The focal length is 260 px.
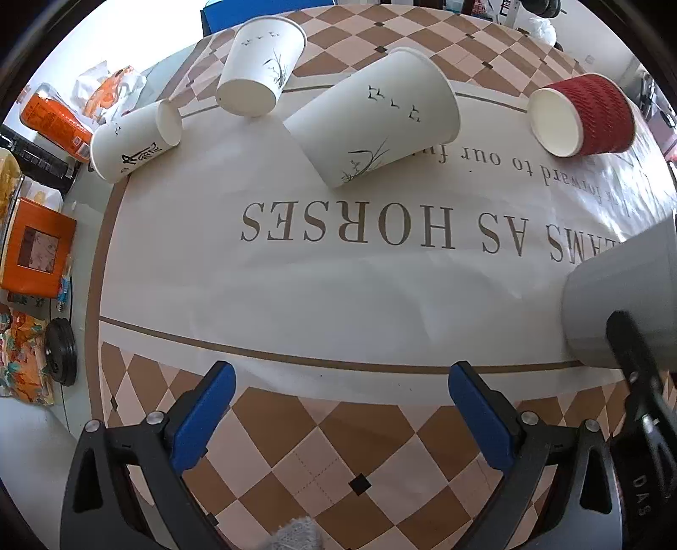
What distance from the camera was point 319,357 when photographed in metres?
0.153

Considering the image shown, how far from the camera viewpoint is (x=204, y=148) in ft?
0.635

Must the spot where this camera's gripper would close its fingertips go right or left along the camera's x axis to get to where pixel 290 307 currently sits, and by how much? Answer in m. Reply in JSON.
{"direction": "left", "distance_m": 0.030}

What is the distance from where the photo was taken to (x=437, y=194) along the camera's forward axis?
6.27 inches

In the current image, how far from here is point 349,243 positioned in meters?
0.162

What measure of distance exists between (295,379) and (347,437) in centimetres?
5.0

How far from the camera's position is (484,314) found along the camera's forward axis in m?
0.144

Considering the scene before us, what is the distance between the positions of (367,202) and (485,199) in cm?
8.5

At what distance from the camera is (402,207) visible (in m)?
0.161

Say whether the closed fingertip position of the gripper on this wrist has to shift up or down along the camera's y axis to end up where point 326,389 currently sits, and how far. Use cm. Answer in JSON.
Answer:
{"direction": "down", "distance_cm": 2.8}

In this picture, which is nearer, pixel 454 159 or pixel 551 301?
pixel 551 301

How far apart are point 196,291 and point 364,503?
19.4 cm

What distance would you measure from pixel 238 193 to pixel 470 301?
0.180 meters

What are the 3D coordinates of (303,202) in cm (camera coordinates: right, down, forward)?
(-2.4, -5.7, 17.0)

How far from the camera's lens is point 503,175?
6.11 inches

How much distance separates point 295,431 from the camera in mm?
147

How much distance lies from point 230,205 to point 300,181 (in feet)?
0.184

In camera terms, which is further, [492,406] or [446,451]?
[446,451]

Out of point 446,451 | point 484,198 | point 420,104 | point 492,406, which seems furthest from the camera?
point 484,198

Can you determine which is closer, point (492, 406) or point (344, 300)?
point (492, 406)

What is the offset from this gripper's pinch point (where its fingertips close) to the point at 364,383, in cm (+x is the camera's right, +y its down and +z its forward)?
(1.5, 2.3, 1.7)

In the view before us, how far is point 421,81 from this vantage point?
0.101 metres

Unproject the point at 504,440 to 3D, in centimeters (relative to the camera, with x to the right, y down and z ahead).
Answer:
(5.3, 5.0, 6.0)

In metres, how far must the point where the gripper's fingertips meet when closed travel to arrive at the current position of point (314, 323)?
0.032

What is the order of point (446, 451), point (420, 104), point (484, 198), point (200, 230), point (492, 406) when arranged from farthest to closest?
1. point (200, 230)
2. point (484, 198)
3. point (446, 451)
4. point (420, 104)
5. point (492, 406)

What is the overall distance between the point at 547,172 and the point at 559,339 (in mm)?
136

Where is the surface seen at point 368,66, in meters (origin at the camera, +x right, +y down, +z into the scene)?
(0.017, -0.130, 0.112)
